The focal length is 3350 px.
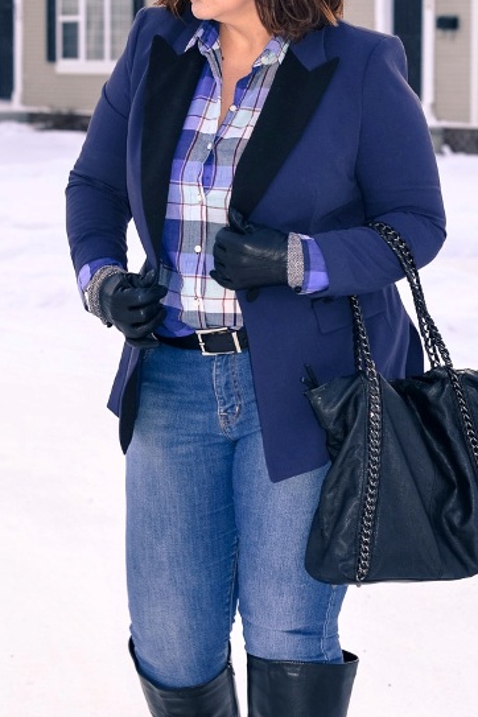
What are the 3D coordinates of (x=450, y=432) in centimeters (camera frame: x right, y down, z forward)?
(36, 13, 571)

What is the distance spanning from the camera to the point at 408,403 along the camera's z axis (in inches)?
228

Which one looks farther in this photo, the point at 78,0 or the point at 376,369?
the point at 78,0

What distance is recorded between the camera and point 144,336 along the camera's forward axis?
572 cm

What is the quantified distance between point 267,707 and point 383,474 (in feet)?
1.65

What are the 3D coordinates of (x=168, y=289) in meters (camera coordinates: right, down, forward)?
(-0.12, -0.12, 5.83)

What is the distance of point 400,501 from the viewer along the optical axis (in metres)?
5.62

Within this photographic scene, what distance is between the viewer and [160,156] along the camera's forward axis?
5.79 meters

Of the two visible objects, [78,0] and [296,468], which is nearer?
[296,468]

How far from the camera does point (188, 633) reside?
603cm

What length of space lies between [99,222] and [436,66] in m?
40.0

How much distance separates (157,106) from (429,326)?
24.2 inches

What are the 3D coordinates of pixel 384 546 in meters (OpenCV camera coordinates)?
(0.24, 0.31, 5.58)

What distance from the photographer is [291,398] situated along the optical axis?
571 centimetres

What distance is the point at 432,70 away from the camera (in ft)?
151

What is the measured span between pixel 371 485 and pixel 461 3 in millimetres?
40059

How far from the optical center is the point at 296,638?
578 cm

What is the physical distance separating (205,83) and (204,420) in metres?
0.60

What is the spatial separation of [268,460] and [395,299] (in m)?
0.59

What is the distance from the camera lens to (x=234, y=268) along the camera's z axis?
5444 millimetres
